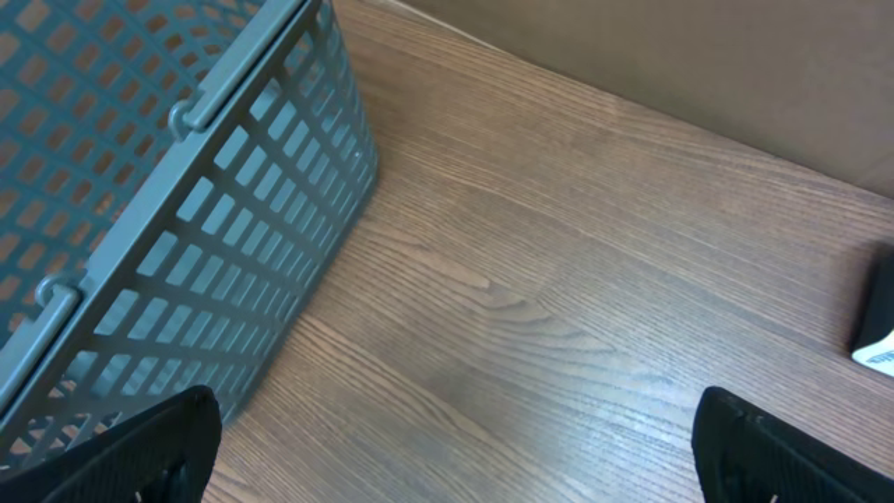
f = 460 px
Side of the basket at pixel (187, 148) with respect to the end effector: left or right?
Left.
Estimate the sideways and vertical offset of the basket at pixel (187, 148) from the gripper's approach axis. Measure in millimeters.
129 millimetres left; 20 millimetres up.
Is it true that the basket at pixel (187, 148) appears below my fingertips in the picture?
No.
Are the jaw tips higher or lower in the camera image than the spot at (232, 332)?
Lower.
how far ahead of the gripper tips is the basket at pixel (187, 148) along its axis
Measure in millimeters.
Approx. 152 millimetres.
